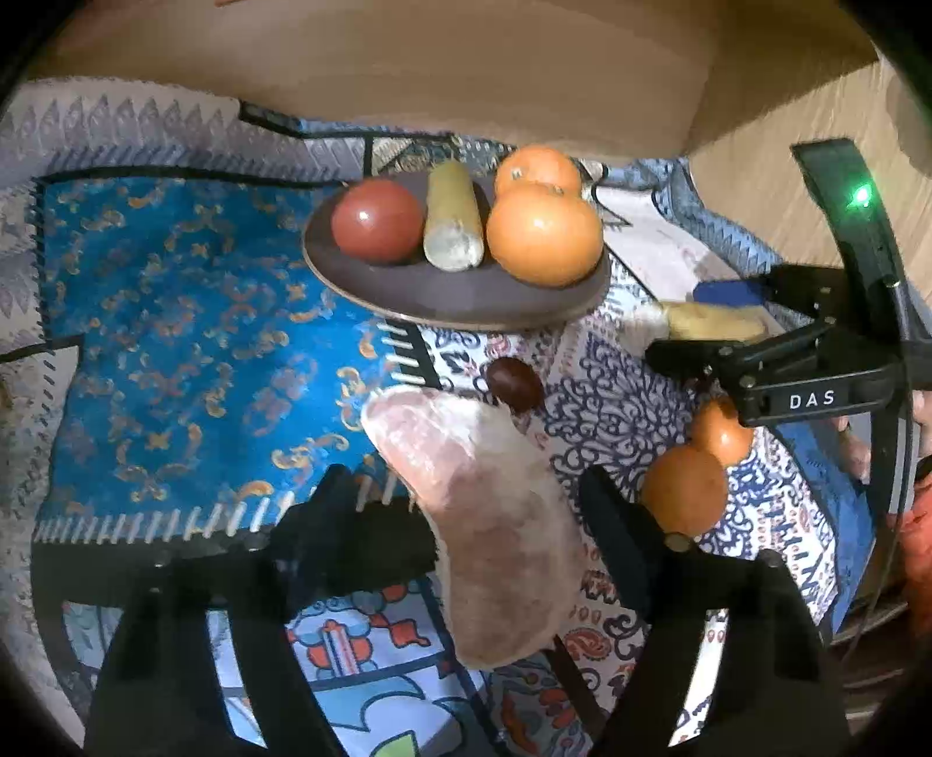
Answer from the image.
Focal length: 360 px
Now find how far the red tomato at x=377, y=219 is from the pale pink sweet potato at x=495, y=524. Measure in millimetres. -> 149 mm.
If you measured from the camera, would the pale pink sweet potato at x=495, y=524 or the dark chestnut at x=514, y=385 be closer? -> The pale pink sweet potato.
Could a parallel gripper set to 10 mm close around the dark chestnut at x=514, y=385? Write 1 for yes and 0 for no. -> 0
I want to know how far the brown plate at x=455, y=297 is from the camera. Measure in millimetres. -> 187 mm.
What's the distance between the dark chestnut at x=514, y=385 and the brown plate at x=455, y=297, in millimetres? -> 65 mm.
